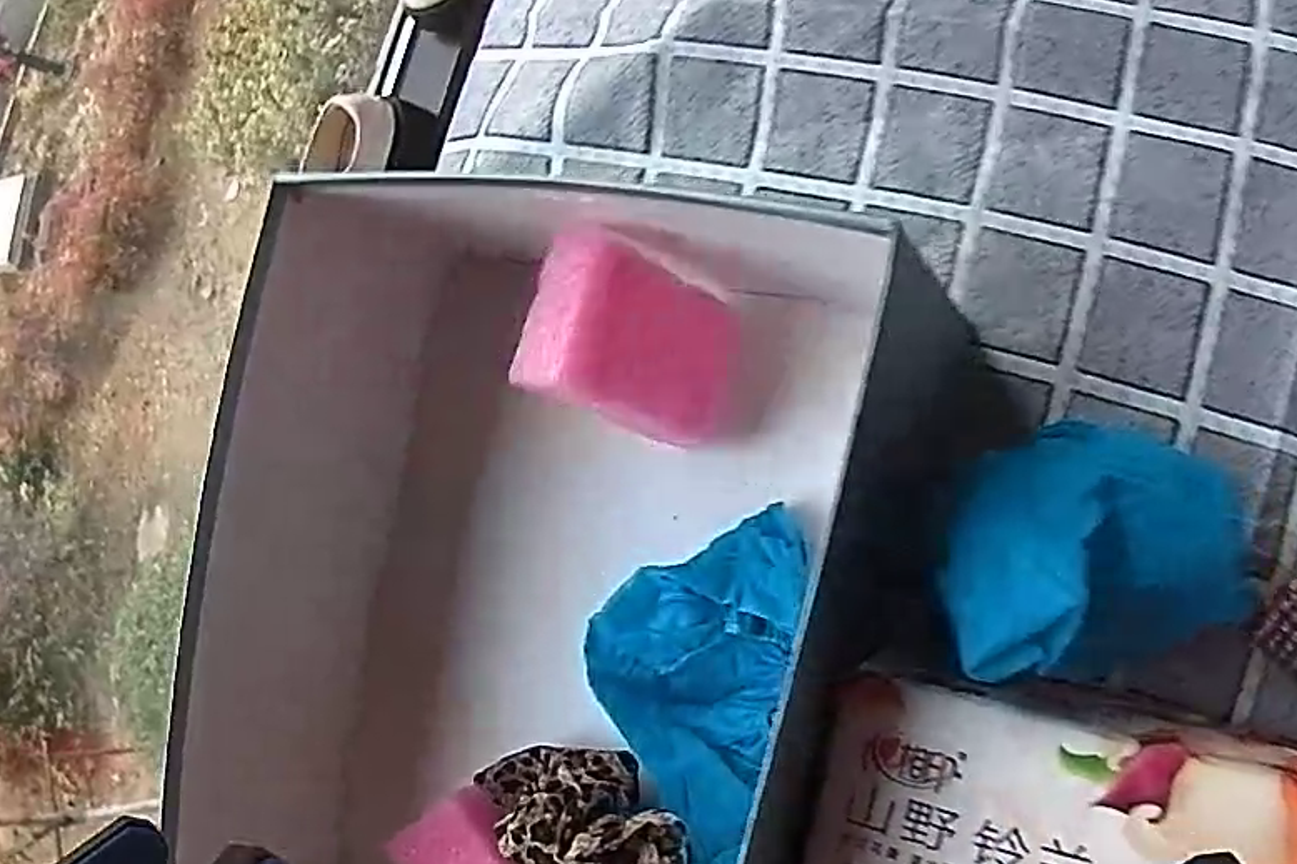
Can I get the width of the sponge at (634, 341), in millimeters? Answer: 48
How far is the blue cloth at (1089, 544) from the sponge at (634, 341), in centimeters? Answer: 14.1
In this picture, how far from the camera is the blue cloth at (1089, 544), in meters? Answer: 0.223
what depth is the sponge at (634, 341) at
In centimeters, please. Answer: 29.1
